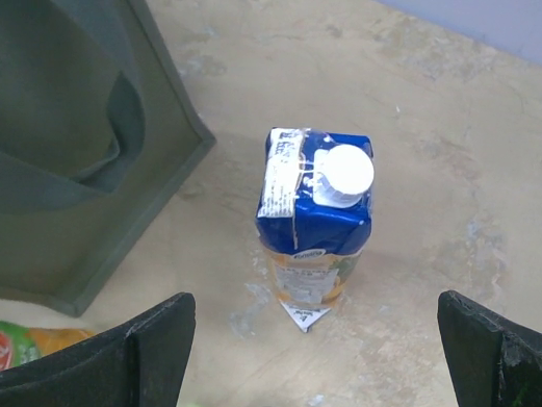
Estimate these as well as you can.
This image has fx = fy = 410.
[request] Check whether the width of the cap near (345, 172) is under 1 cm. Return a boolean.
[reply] False
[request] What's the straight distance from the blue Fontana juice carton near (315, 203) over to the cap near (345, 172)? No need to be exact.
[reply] 2 cm or so.
